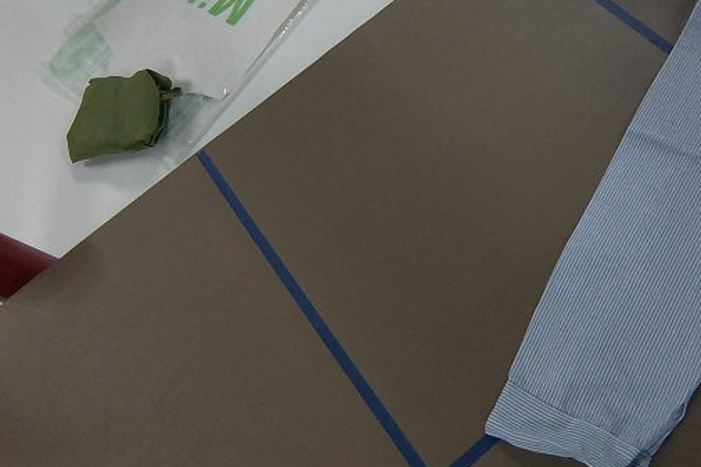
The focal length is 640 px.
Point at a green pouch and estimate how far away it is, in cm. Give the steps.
Pixel: (125, 111)
Edge pixels: (74, 121), (170, 104)
Apparent size = sqrt((170 - 74)^2 + (121 - 104)^2) = 97 px
Real size ≈ 12.1 cm
Depth = focal length * real size / apparent size = 640 * 12.1 / 97 = 79.8 cm
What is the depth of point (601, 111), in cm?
58.1
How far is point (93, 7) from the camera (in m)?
0.934
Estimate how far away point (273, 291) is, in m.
0.573
